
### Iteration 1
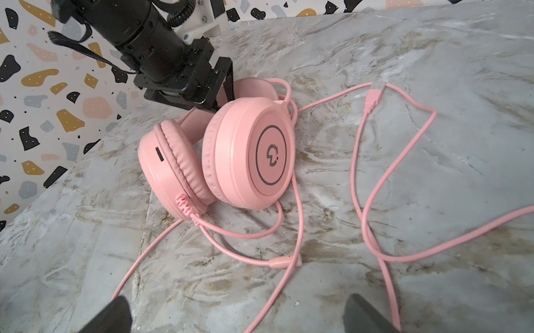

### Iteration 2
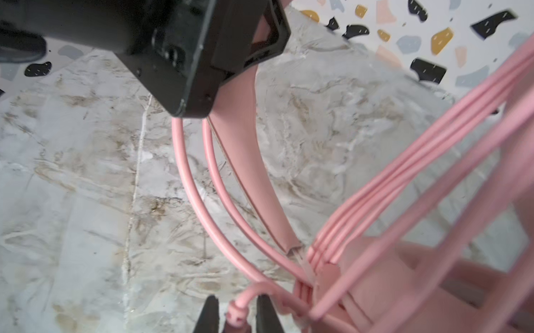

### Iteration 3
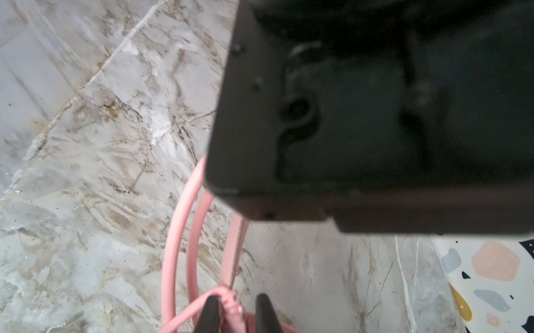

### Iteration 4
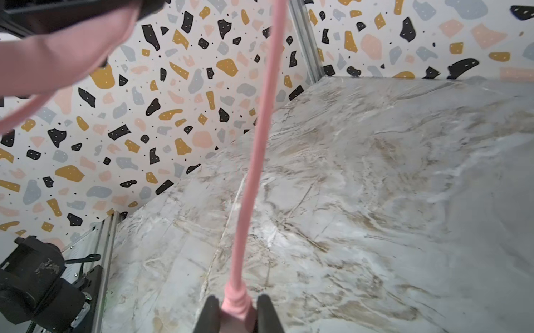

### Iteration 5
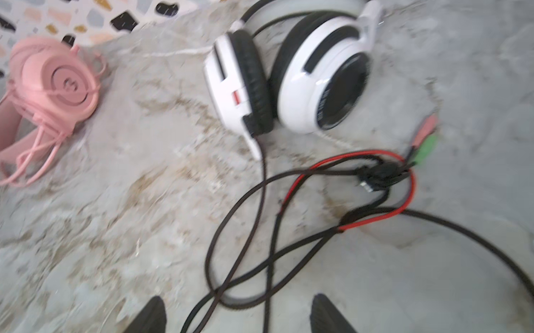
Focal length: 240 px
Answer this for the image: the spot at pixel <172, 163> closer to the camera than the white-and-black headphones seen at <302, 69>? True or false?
false
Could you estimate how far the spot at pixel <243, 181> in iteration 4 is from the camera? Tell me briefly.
Approximately 49.3 centimeters.
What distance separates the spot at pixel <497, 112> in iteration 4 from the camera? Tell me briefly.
The depth is 37.0 centimeters.
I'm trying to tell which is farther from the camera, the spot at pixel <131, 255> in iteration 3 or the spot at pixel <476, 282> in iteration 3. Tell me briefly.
Probably the spot at pixel <476, 282> in iteration 3.
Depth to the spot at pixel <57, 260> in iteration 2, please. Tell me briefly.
Its depth is about 26.2 centimeters.
